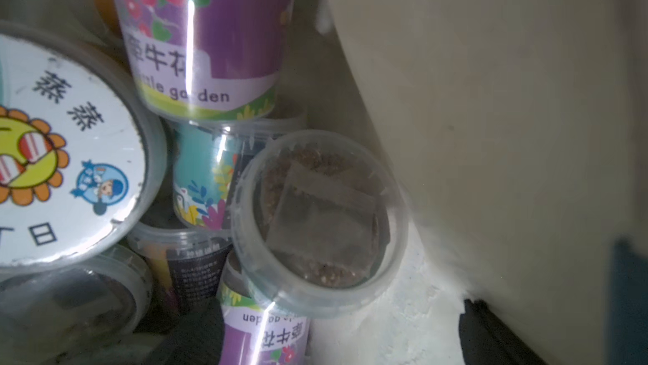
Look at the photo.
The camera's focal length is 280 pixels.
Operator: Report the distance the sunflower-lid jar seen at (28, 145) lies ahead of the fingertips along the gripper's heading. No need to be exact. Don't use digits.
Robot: three centimetres
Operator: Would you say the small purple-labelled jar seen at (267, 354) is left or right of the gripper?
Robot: left
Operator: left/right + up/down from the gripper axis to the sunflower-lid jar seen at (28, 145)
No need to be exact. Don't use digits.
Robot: left by twelve centimetres; up by five centimetres
